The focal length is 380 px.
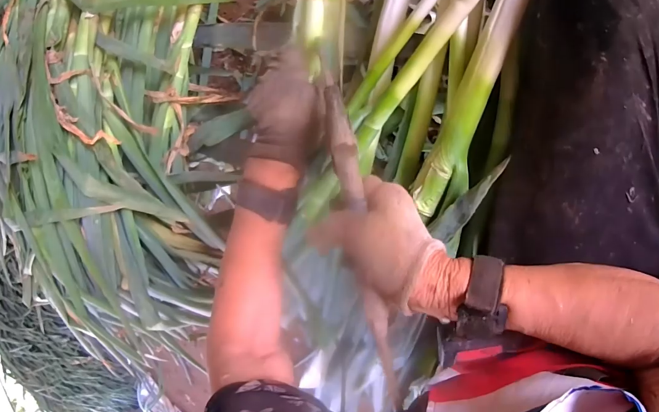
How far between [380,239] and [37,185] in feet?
1.618

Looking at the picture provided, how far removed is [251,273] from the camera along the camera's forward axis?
1.180 feet

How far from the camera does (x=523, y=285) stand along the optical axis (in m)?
0.232

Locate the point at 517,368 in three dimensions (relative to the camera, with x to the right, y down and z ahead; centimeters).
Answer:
(15.4, 13.3, 26.2)

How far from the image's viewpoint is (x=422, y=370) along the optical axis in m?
0.392

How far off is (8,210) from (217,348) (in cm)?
42.2

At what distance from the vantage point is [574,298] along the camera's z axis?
216mm

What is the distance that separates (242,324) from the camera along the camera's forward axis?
348 mm

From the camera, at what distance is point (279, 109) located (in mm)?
356

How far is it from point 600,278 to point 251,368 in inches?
12.00

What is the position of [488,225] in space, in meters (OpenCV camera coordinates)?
(0.145, 0.017, 0.324)

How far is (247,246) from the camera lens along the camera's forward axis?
362 millimetres

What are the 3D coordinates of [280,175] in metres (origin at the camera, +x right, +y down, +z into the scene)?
(-0.046, -0.029, 0.355)

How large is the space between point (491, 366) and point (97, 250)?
1.684 feet

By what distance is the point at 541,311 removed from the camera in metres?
0.227

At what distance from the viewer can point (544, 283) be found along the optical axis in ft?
0.748
